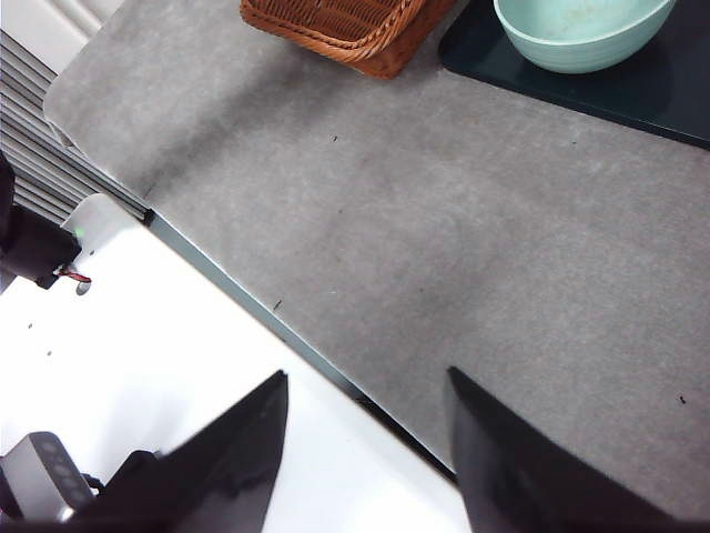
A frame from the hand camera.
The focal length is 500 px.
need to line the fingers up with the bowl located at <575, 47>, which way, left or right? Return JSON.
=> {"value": "right"}
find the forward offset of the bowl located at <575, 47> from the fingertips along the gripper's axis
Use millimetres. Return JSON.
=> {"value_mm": 238}
